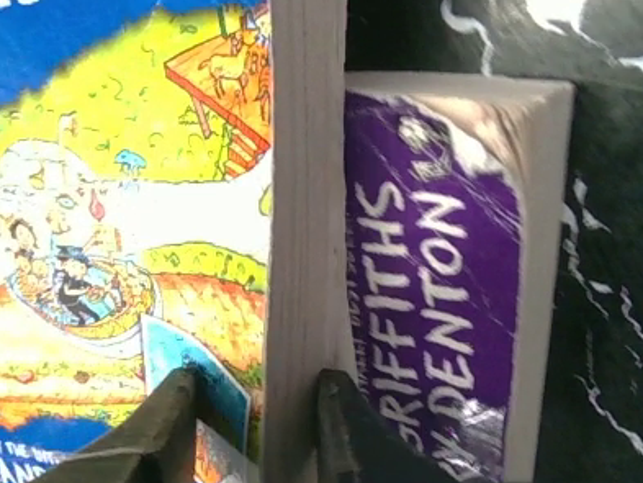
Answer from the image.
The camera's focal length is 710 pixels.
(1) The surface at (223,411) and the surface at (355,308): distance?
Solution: 3.4 centimeters.
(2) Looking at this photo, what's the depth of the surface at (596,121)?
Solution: 13.5 centimeters.
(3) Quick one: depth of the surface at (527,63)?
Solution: 13.9 centimeters.
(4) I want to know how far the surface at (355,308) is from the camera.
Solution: 14.6 centimeters.
